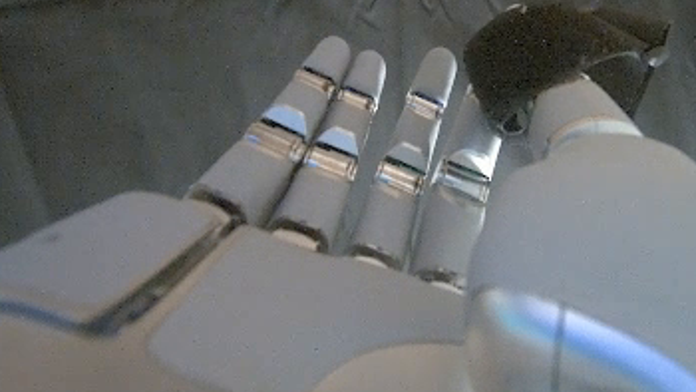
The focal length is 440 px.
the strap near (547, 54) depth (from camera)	9.6 centimetres.
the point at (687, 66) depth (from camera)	65.9 centimetres.
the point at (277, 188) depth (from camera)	11.0 centimetres.
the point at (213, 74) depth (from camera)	49.7 centimetres.
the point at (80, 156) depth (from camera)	50.0 centimetres.
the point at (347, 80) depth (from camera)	14.0 centimetres.
